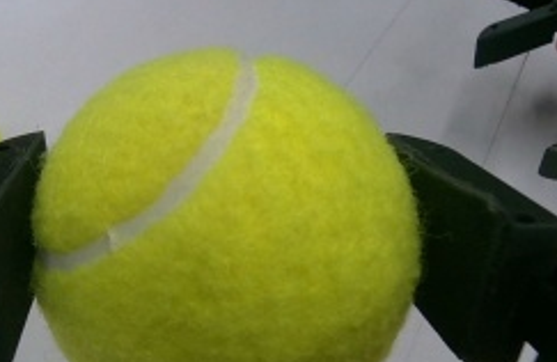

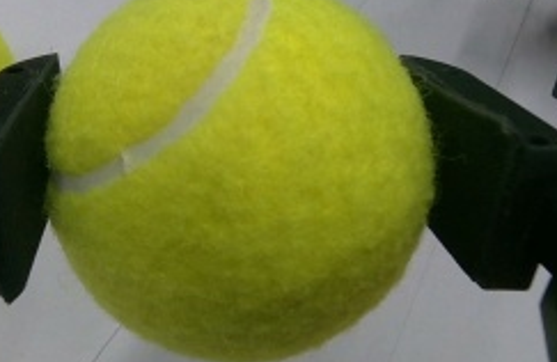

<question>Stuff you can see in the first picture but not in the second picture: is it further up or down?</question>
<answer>up</answer>
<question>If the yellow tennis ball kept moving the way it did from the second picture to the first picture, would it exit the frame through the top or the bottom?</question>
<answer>the bottom</answer>
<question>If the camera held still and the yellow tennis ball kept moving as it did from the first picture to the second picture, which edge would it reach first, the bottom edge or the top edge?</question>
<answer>the top edge</answer>
